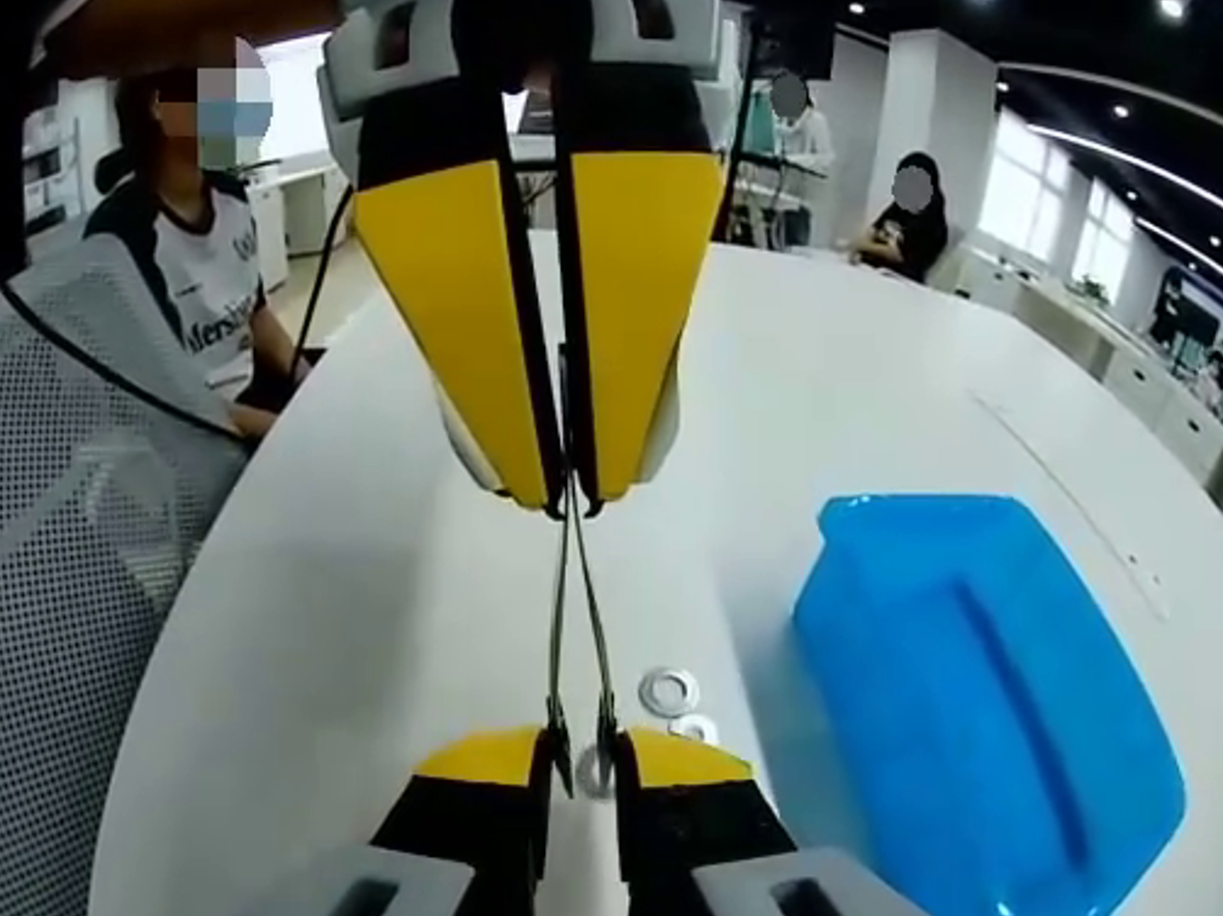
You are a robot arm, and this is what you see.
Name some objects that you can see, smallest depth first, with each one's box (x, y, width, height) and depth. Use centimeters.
metal washer: [575, 743, 39, 59]; 13.8 cm
metal washer: [668, 714, 51, 31]; 15.2 cm
metal washer: [638, 668, 64, 51]; 16.0 cm

